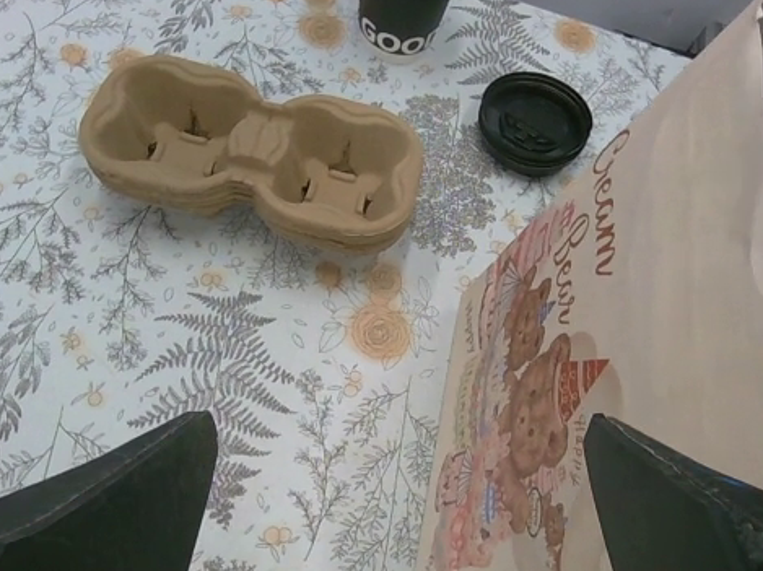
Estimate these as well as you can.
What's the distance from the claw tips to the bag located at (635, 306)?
The bag located at (635, 306) is 10.4cm away.
